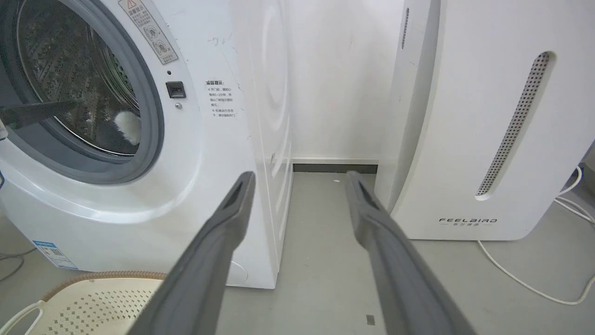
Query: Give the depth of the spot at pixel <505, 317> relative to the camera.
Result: 46.8 centimeters.
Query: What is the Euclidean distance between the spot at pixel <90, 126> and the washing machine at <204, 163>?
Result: 33.7 centimeters.
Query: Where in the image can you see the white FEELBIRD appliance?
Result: <488, 140>
